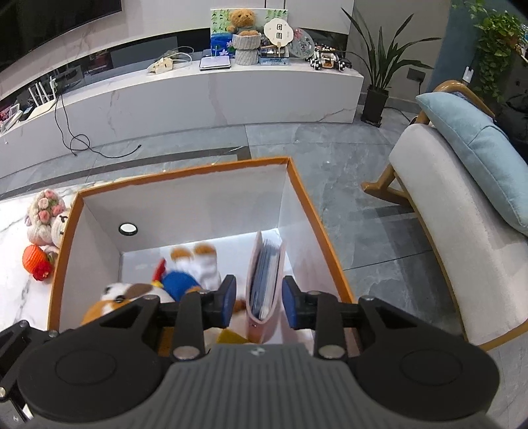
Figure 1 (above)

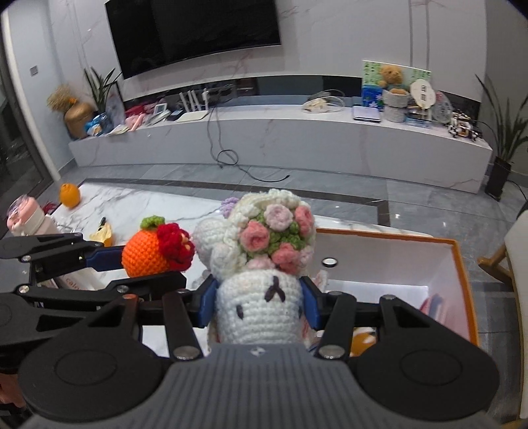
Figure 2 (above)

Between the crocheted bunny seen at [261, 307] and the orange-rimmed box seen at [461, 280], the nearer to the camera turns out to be the crocheted bunny.
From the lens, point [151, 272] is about 0.15 metres away.
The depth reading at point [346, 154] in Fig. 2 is 1.20 metres.
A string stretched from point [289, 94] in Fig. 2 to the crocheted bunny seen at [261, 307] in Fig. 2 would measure 1.52 metres.
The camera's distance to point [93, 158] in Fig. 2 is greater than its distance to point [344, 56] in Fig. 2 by 0.83 metres.
